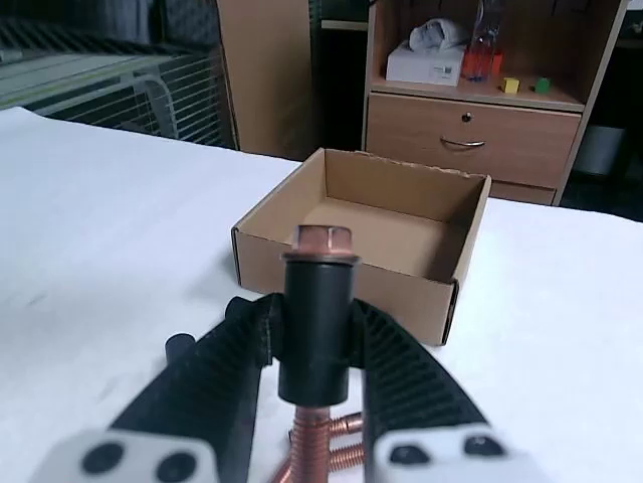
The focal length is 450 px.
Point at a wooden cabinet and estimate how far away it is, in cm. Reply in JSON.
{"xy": [397, 121], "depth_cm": 120.9}
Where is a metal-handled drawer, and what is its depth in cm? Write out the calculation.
Location: (502, 141)
Opposite edges: (366, 134), (568, 155)
Size in the image = √((568 − 366)² + (155 − 134)²) = 203 px
Actual size ≈ 50.8 cm
Distance from the camera = focal length × actual size ÷ size in the image = 450 × 50.8 ÷ 203 = 112.6 cm
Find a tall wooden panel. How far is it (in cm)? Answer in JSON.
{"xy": [266, 75], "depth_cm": 130.6}
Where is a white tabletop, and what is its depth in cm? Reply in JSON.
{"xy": [91, 192], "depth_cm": 45.0}
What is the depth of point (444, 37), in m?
1.177
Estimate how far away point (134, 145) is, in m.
0.552
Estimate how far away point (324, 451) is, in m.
0.132
